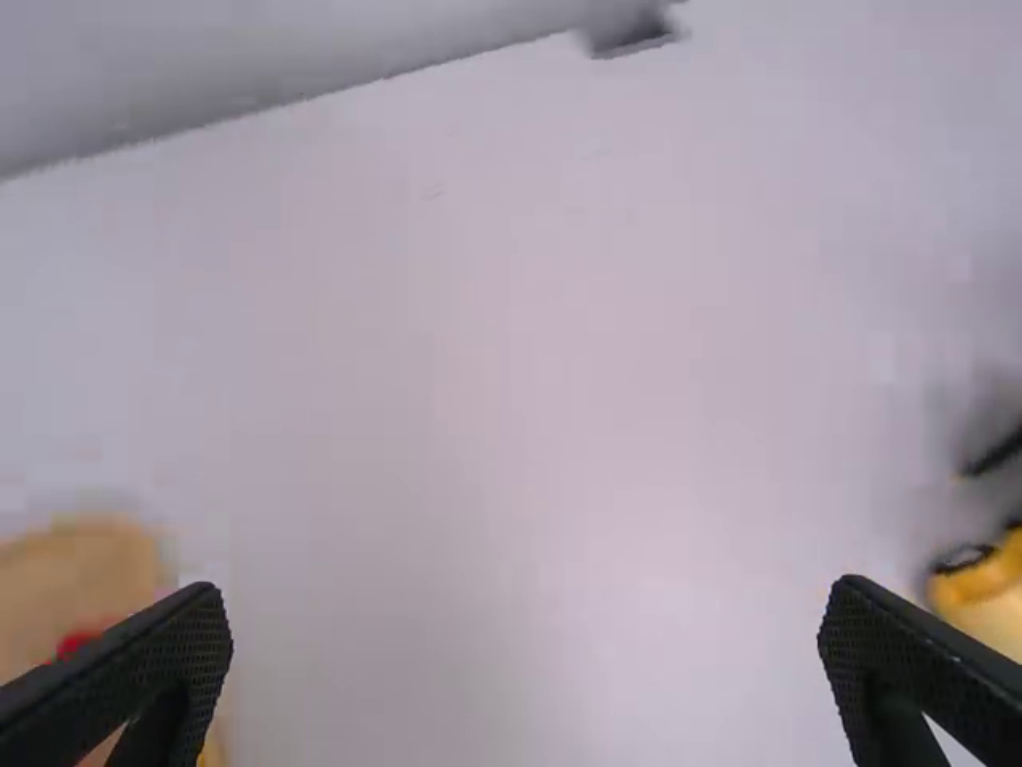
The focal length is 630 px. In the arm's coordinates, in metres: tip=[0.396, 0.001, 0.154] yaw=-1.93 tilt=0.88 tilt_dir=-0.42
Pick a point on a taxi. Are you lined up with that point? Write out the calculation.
Taxi: at (978, 596)
Going straight down, the gripper lands at: (498, 649)
Gap right in the image ≈ 0.208 m
Gap up in the image ≈ 0.020 m
Image right, in the arm's axes = (cos(yaw), sin(yaw)) = (cos(-1.93), sin(-1.93)) = (-0.352, -0.936)
Image up, in the arm's axes = (-sin(yaw), cos(yaw)) = (0.936, -0.352)
Move = gap right × image right + gap up × image up = 0.208 × (-0.352, -0.936) + 0.020 × (0.936, -0.352) = (-0.054, -0.202) m
Target = tip + move = (0.396, 0.001) + (-0.054, -0.202) = (0.342, -0.201) m
Distance to move = √((-0.054)² + (-0.202)²) = 0.209 m
Lined up (within 0.02 m)? 0.209 ≥ 0.02, so no
